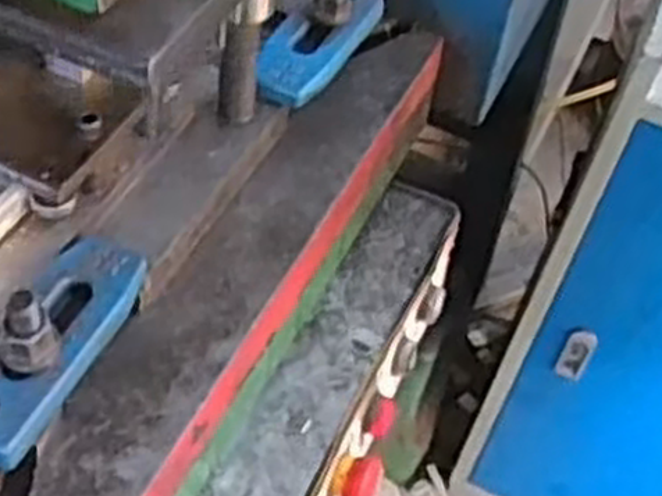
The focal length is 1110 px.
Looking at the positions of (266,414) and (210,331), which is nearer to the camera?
(210,331)

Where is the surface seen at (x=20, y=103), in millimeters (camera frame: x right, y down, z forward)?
(-178, -83, 624)

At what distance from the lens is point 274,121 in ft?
2.421

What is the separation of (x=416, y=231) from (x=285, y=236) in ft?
0.559

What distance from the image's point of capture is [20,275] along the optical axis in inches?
23.79

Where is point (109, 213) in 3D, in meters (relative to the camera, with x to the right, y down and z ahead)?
(-0.132, -0.021, 0.657)

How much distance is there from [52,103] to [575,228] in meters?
0.627

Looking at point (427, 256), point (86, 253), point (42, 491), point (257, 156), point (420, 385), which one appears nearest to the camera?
point (42, 491)

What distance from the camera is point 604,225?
109.3 cm

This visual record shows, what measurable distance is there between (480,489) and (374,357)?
763 millimetres

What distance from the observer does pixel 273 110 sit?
0.743 metres

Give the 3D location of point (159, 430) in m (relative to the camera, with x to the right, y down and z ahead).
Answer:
(-0.091, 0.096, 0.596)

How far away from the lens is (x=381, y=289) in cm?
80.2

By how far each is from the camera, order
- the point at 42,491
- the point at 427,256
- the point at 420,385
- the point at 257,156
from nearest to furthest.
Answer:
1. the point at 42,491
2. the point at 257,156
3. the point at 427,256
4. the point at 420,385

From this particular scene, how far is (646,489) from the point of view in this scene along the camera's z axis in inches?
52.80

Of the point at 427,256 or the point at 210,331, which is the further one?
the point at 427,256

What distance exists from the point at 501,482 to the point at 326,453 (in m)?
0.776

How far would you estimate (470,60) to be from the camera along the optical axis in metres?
0.856

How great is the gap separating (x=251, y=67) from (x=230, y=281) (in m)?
0.144

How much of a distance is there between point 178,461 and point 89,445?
5.0 cm

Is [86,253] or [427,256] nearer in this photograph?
[86,253]

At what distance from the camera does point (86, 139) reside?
0.610 m

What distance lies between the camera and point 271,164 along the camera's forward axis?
73.7 cm
